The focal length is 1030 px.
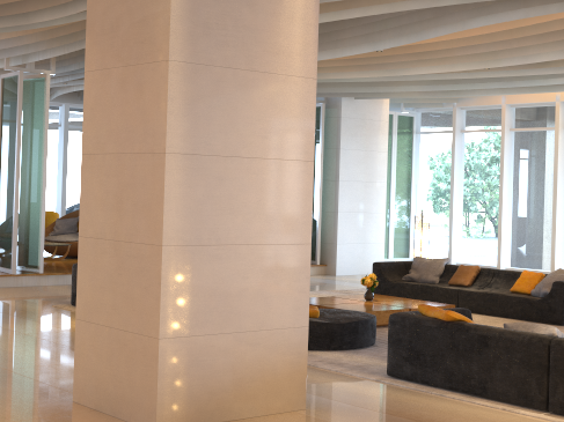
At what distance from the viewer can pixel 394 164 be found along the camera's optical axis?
854 inches

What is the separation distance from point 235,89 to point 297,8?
2.71 feet

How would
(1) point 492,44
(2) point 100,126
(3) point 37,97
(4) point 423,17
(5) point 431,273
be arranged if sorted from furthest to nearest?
1. (3) point 37,97
2. (5) point 431,273
3. (1) point 492,44
4. (4) point 423,17
5. (2) point 100,126

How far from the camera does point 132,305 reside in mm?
7409

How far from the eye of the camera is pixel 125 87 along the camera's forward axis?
755cm

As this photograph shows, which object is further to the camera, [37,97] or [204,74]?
[37,97]

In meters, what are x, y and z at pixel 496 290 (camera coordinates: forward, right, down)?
(14.34, 3.02, 1.14)

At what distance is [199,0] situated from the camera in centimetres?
719

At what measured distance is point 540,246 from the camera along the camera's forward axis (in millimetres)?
19425

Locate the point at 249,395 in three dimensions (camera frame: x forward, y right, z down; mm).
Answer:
(7552, -223, 1332)

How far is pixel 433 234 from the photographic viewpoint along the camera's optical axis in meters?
21.8

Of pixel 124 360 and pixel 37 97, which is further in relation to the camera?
pixel 37 97

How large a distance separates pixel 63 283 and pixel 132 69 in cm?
1045

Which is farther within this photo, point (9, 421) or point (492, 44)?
point (492, 44)

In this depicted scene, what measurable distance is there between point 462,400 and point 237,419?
1870 millimetres

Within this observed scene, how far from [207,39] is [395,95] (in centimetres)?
1252

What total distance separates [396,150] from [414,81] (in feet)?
12.4

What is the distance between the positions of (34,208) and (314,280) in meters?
5.07

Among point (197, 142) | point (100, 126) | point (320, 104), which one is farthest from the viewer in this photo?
point (320, 104)

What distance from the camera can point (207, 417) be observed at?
7355mm

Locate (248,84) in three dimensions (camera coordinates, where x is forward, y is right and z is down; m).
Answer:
(7.45, -0.23, -0.90)

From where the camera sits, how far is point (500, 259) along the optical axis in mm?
19972

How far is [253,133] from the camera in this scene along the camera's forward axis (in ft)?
24.6
